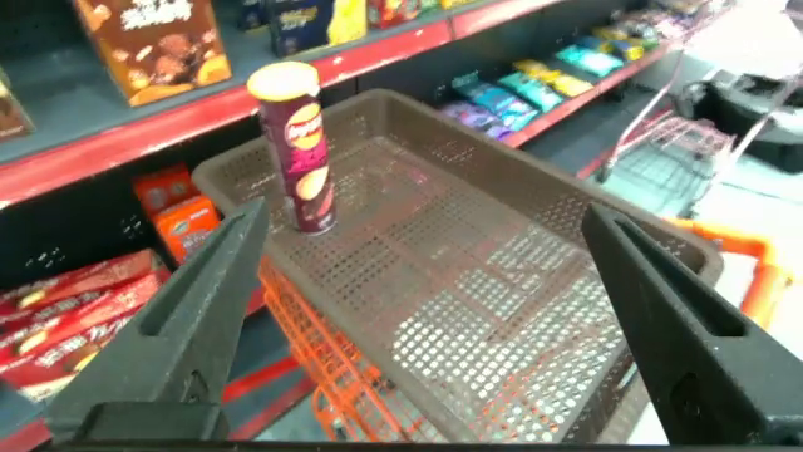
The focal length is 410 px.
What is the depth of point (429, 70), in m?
1.03
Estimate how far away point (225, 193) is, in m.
0.52
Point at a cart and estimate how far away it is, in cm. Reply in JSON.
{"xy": [661, 129], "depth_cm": 174.2}
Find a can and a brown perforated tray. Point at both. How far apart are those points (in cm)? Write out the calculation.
Can: at (282, 86), depth ≈ 38.6 cm
Brown perforated tray: at (449, 275), depth ≈ 47.7 cm
Offset in the image plane ≈ 25.3 cm
Depth offset = 47.7 − 38.6 = 9.1 cm
Straight-line distance = √(offset in the image plane² + depth offset²) = √(25.3² + 9.1²) = 26.9 cm
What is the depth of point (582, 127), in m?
1.58
